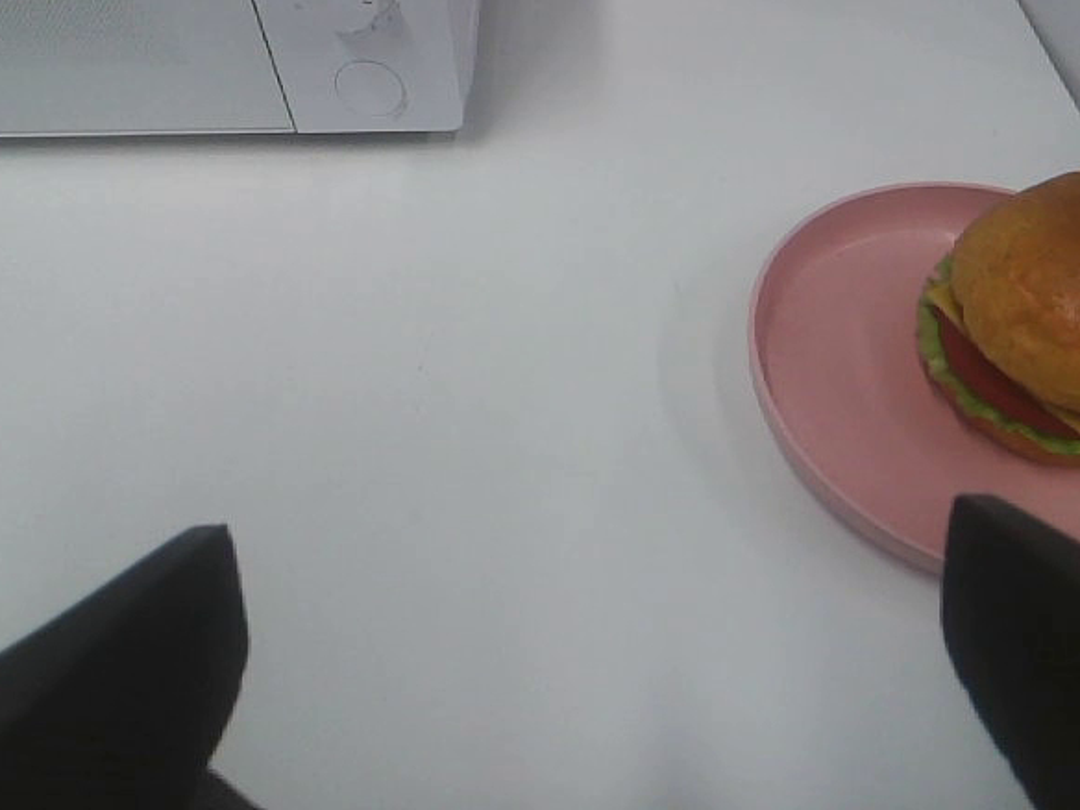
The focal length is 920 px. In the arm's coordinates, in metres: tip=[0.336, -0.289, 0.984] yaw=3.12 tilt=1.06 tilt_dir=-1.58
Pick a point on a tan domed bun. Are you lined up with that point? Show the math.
Tan domed bun: at (1060, 311)
Where the gripper would land if lowered straight down: below the image
Gap right in the image ≈ 0.174 m
Gap up in the image ≈ 0.165 m
Image right, in the arm's axes = (cos(yaw), sin(yaw)) = (cos(3.12), sin(3.12)) = (-1.000, 0.022)
Image up, in the arm's axes = (-sin(yaw), cos(yaw)) = (-0.022, -1.000)
Move = gap right * image right + gap up * image up = 0.174 * (-1.000, 0.022) + 0.165 * (-0.022, -1.000) = (-0.178, -0.161) m
Goal = tip + move = (0.336, -0.289) + (-0.178, -0.161) = (0.158, -0.450) m
Distance to move = sqrt((-0.178)^2 + (-0.161)^2) = 0.240 m
Lined up (within 0.02 m)? 0.240 >= 0.02, so no
